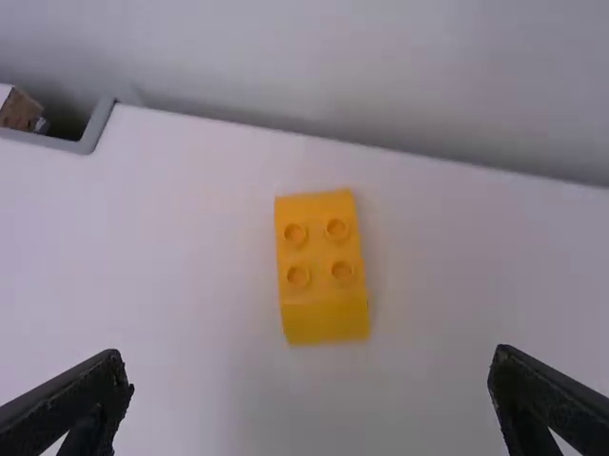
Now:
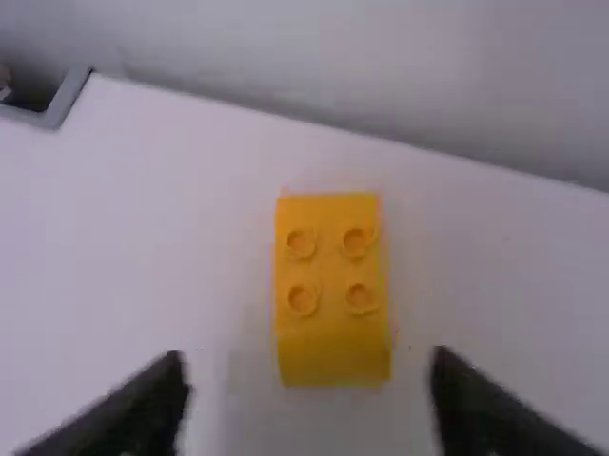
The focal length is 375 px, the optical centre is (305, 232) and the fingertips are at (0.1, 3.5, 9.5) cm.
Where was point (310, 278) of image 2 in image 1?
[304, 260]
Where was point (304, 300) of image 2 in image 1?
[300, 277]
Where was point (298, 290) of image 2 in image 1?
[294, 269]
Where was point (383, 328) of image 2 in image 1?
[364, 293]
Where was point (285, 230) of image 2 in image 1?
[282, 224]
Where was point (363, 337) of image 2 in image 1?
[347, 301]
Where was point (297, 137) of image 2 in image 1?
[288, 148]
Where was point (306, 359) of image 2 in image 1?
[304, 321]
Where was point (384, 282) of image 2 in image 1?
[362, 259]
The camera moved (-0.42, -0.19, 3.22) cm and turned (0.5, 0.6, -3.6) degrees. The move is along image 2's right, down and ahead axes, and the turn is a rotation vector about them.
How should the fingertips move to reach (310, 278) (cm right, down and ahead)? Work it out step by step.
Match in image 1: (304, 260)
Lens distortion: small
Without the rotation = (304, 260) rotated by (-0.5, -0.6, 3.6) degrees = (298, 263)
Parallax in y = 263 − 278 = -15 px
Pixels from centre = 263 − 232 = 31 px
Depth = (focal length × move down − pixels from centre × move ahead) / parallax = (375 × (-0.19) − 31 × 3.22) / (-15) = (-71.25 − 99.82) / (-15) = -171.07 / (-15) = 11.4 cm
Right of the camera = (x − centre x) × depth / focal length = (310 − 305) × 11.4 / 375 = 0.2 cm
Down from the camera = (y − centre y) × depth / focal length = (278 − 232) × 11.4 / 375 = 1.4 cm
Offset = (right, down, depth) − fingertips = (0.2, 1.4, 11.4) − (0.1, 3.5, 9.5) = (0.1, -2.1, 1.9) cm
Between the fingers? no
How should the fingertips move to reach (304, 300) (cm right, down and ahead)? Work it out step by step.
Match in image 1: (300, 277)
Lens distortion: small
Without the rotation = (300, 277) rotated by (-0.5, -0.6, 3.6) degrees = (293, 280)
Parallax in y = 280 − 300 = -20 px
Pixels from centre = 280 − 232 = 48 px
Depth = (focal length × move down − pixels from centre × move ahead) / parallax = (375 × (-0.19) − 48 × 3.22) / (-20) = (-71.25 − 154.56) / (-20) = -225.81 / (-20) = 11.3 cm
Right of the camera = (x − centre x) × depth / focal length = (304 − 305) × 11.3 / 375 = 0.0 cm
Down from the camera = (y − centre y) × depth / focal length = (300 − 232) × 11.3 / 375 = 2.0 cm
Offset = (right, down, depth) − fingertips = (0.0, 2.0, 11.3) − (0.1, 3.5, 9.5) = (-0.1, -1.5, 1.8) cm
Between the fingers? no
